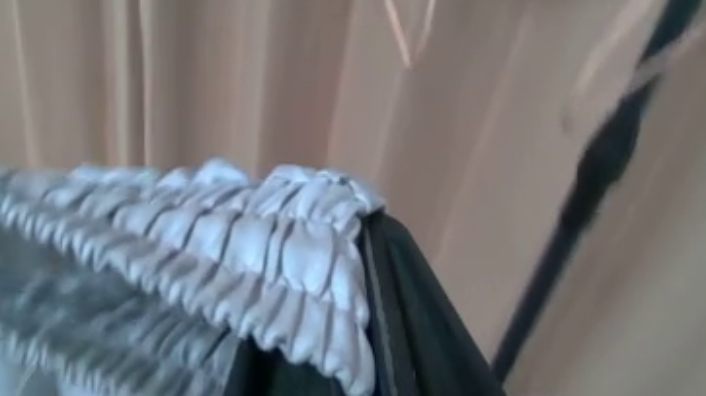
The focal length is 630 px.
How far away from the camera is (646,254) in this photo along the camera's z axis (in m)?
0.809

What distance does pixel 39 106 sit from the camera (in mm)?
1008

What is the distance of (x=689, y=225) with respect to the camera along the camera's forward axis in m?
0.774

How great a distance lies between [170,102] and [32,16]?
241mm

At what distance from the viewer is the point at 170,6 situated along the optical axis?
2.777ft

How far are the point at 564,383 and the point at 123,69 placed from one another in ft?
2.589

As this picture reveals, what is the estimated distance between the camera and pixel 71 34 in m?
0.893

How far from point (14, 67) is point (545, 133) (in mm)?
800

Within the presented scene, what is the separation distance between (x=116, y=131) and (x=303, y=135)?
1.014 feet

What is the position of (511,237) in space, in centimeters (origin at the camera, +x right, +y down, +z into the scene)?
(20.8, 5.3, 85.3)

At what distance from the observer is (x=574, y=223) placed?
51.0 cm

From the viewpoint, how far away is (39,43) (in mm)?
937

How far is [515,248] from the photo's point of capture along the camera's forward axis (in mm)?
858

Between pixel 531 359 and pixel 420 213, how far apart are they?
283 millimetres

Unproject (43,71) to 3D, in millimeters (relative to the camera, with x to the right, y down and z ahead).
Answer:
(-478, -197, 963)

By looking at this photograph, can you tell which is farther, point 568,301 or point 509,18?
point 568,301

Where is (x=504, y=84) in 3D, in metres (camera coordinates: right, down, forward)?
(0.172, -0.127, 0.756)

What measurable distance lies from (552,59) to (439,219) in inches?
10.08

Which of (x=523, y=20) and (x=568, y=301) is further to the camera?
(x=568, y=301)

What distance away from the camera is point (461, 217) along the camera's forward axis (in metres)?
0.865
